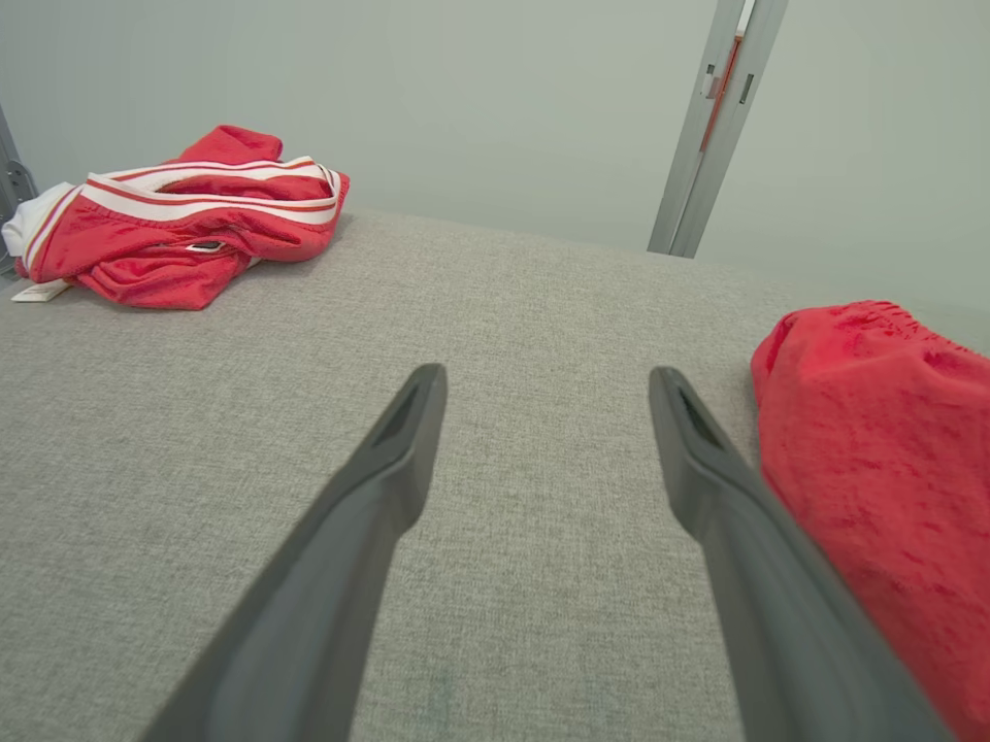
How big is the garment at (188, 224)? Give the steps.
True span: about 19.6 cm
Edges: (34, 280), (336, 172)
Span in the image = sqrt((336 - 34)^2 + (280 - 172)^2) = 321 px
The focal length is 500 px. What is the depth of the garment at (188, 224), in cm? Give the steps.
Depth = focal length * true span / span in the image = 500 * 19.6 / 321 = 30.5 cm
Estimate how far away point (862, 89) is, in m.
0.618
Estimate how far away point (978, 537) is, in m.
0.155
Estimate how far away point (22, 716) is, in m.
0.134
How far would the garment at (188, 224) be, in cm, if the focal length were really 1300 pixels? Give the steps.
Depth = focal length * true span / span in the image = 1300 * 19.6 / 321 = 79.4 cm
